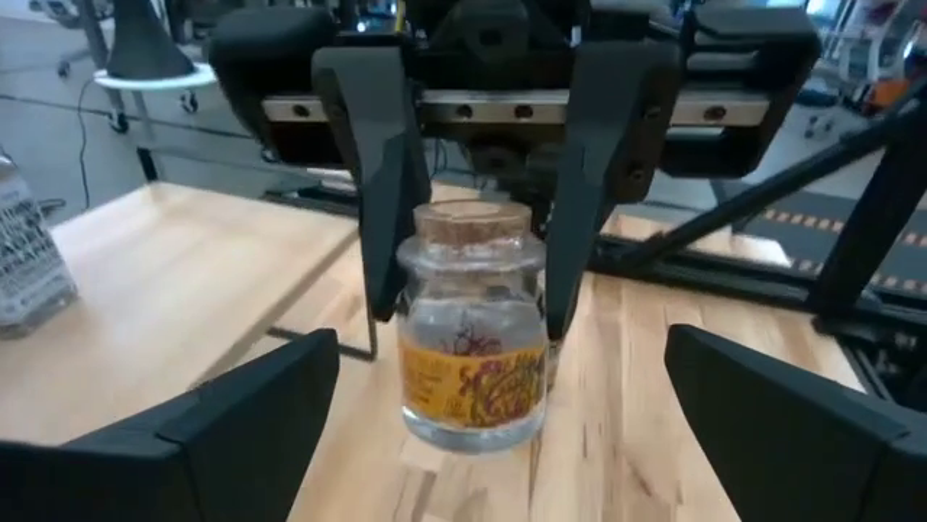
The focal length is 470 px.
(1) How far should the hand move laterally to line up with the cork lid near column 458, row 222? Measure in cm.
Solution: 1.2 centimetres to the left
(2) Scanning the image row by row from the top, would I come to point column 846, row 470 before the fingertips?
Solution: no
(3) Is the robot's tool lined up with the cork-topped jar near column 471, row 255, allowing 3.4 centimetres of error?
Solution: yes
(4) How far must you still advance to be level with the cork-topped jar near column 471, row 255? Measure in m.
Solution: roughly 0.006 metres
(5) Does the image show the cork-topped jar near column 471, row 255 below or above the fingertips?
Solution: above
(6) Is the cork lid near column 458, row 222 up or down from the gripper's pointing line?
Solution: up
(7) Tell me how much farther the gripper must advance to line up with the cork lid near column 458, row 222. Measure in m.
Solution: roughly 0.006 metres
